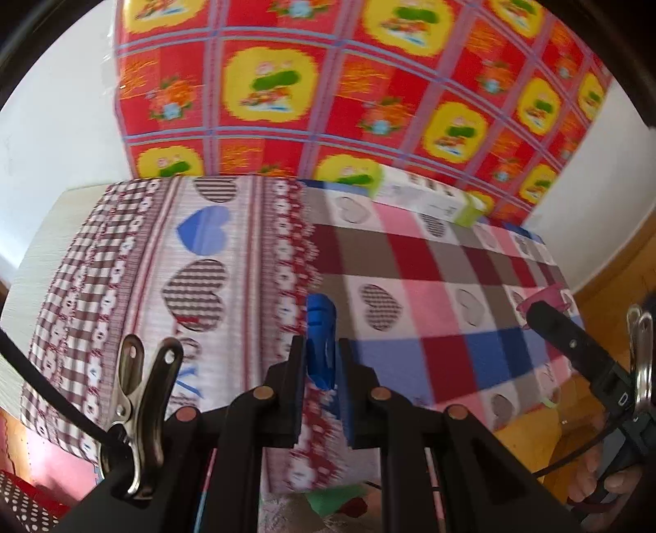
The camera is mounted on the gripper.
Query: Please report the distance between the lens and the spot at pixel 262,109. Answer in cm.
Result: 27.0 centimetres
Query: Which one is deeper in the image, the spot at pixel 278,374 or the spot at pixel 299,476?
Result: The spot at pixel 299,476
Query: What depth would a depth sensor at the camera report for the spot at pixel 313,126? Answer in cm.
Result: 30.3 centimetres
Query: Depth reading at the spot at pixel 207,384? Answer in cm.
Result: 19.3 centimetres
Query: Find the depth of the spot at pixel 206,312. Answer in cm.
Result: 23.1 centimetres
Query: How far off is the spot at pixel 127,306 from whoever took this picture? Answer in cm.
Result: 21.0 centimetres
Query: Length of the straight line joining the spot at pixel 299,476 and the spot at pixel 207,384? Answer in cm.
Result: 11.3 centimetres
